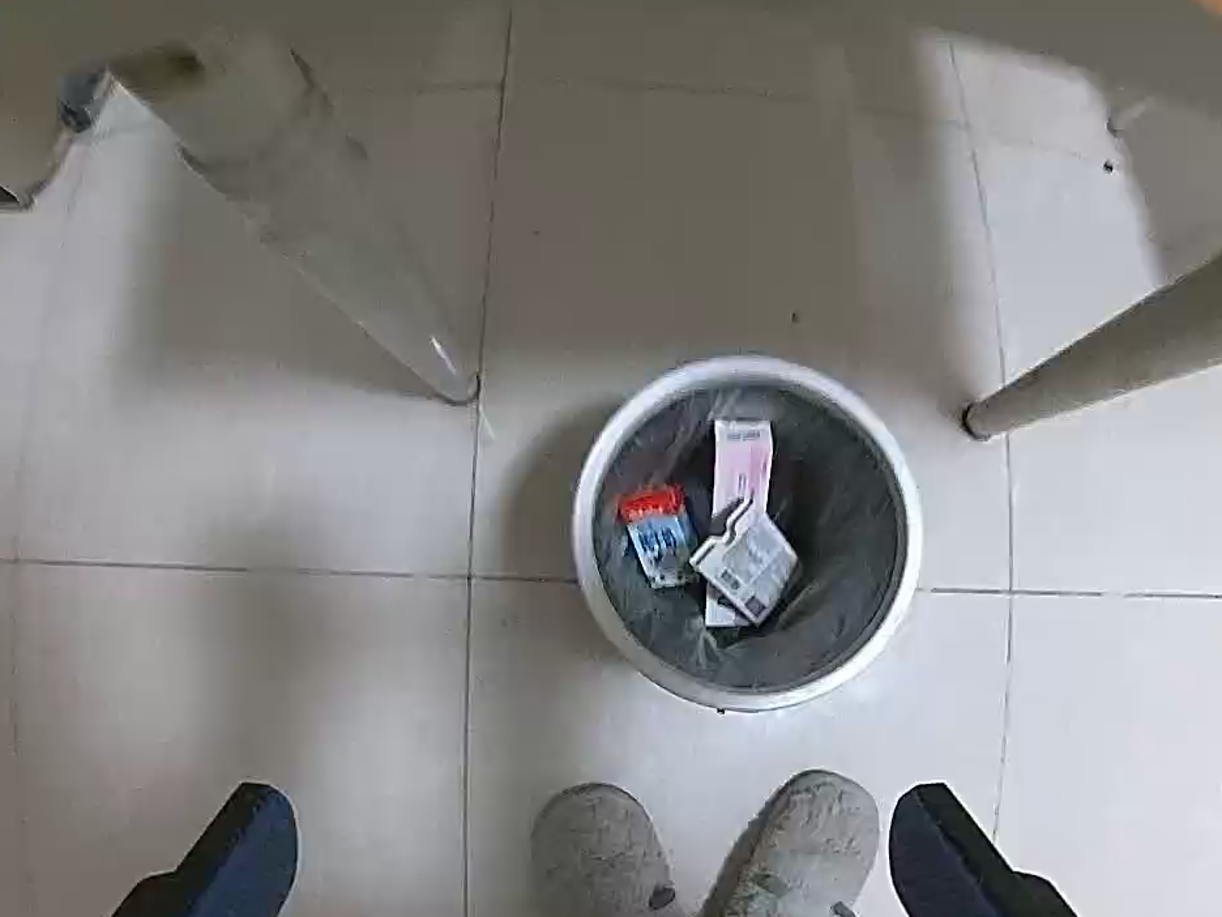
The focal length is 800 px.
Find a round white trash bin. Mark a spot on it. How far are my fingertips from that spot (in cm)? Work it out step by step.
Where the fingertips would meet: pixel (585, 776), depth: about 13.1 cm
Round white trash bin: pixel (896, 581), depth: about 52.6 cm
Ahead = object depth - fingertip depth = 52.6 - 13.1 = 39.5 cm
Right of the fingertips: about 21.3 cm
Down from the fingertips: about -2.5 cm
Distance = sqrt(ahead^2 + right^2 + down^2) = sqrt(39.5^2 + 21.3^2 + (-2.5)^2) = 44.9 cm
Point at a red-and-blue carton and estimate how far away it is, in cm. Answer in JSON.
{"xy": [657, 536], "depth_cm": 69.6}
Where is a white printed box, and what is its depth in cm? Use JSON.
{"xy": [752, 568], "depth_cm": 66.5}
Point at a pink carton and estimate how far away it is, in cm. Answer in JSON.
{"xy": [742, 460], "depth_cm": 61.2}
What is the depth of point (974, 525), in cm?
79.6
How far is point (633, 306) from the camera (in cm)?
80.8
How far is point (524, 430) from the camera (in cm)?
79.9
